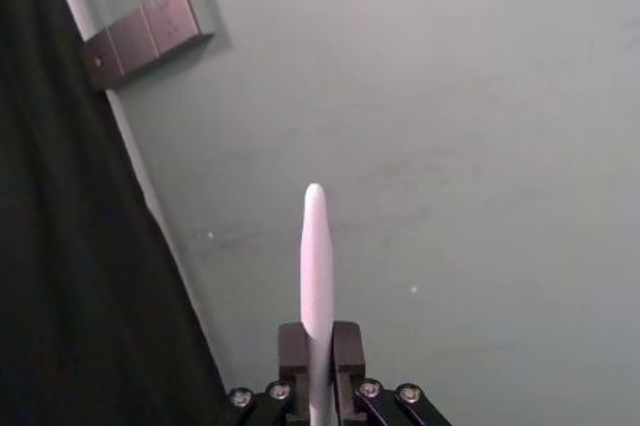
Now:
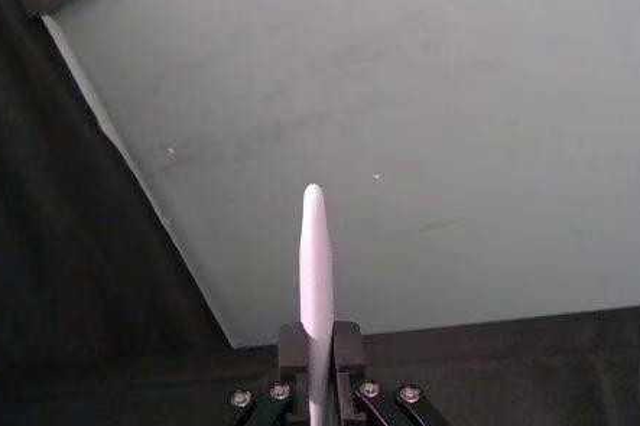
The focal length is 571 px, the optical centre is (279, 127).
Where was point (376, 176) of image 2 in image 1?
[413, 290]
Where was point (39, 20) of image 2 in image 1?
[103, 94]
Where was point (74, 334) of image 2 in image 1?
[89, 410]
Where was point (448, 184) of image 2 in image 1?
[487, 308]
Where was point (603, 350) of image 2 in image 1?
out of view
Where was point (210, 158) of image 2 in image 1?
[248, 248]
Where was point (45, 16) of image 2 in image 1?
[109, 91]
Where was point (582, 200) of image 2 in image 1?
[628, 345]
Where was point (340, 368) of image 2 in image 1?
on the gripper
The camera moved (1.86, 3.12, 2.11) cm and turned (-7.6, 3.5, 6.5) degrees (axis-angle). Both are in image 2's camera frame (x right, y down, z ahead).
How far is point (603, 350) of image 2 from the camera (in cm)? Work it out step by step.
Match in image 1: out of view, so can't triangulate
Depth by eye ≈ 35.5 cm
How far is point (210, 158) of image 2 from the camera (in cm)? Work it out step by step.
Match in image 1: (248, 248)
Lens distortion: small
With the camera's turn undone = (248, 248) rotated by (7.6, -3.5, -6.5) degrees = (223, 176)
Parallax in y = 176 − 158 = 18 px
Pixels from centre = 176 − 127 = 49 px
Depth = (focal length × move down − pixels from centre × move ahead) ÷ parallax = (571 × 3.12 − 49 × 2.11) ÷ 18 = (1781.52 − 103.39) ÷ 18 = 1678.13 ÷ 18 = 93.2 cm
